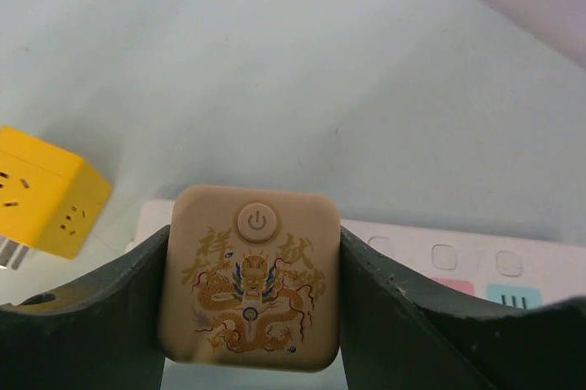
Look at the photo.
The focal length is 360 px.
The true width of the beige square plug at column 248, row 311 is 5.4 centimetres.
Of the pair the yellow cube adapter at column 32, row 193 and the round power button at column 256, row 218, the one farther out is the yellow cube adapter.
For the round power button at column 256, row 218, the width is 1.3 centimetres.
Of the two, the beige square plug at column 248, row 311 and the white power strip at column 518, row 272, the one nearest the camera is the beige square plug.
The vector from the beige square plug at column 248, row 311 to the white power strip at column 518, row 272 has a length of 20.8 centimetres.
